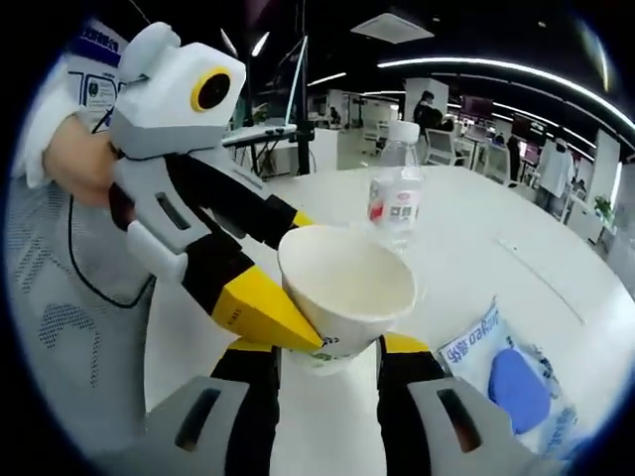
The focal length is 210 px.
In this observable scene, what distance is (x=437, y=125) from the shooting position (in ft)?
7.47

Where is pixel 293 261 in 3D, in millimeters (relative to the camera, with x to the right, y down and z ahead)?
(-15, 9, 95)

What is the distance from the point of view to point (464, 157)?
2.38 meters

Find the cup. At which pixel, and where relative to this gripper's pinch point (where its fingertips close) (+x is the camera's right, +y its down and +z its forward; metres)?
(347, 283), offset (-0.002, -0.036, -0.033)

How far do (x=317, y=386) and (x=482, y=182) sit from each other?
0.90m

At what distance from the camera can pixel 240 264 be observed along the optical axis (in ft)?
0.25

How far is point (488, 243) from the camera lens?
0.31m

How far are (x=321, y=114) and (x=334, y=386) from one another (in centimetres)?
621.1

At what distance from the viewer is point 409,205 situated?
0.20 m

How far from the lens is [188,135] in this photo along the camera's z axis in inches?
3.40

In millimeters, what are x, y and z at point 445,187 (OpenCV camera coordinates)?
(361, -162, 544)

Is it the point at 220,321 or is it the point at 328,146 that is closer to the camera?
the point at 220,321

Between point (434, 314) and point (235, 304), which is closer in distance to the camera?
point (235, 304)

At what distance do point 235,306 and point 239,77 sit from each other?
123mm

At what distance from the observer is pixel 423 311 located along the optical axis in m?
0.20

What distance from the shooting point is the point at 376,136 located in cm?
433.2

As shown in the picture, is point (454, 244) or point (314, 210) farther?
point (314, 210)

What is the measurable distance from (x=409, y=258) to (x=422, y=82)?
6.42m
